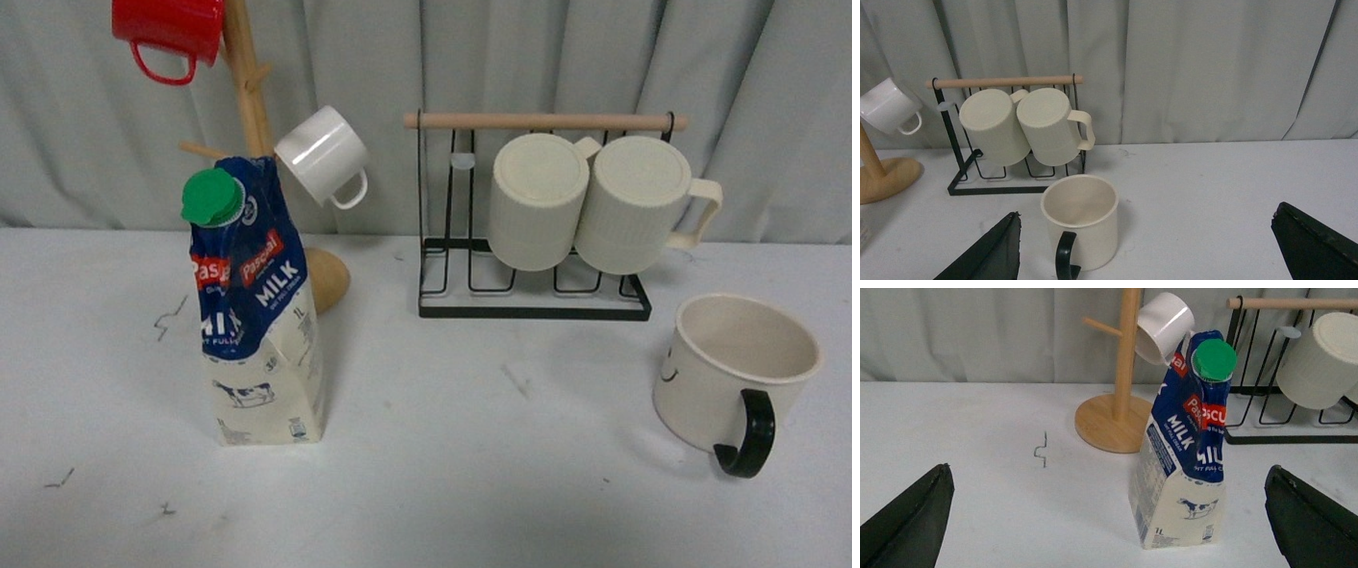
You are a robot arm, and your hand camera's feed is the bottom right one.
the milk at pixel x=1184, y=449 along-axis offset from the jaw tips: 176 millimeters
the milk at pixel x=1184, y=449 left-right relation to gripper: right
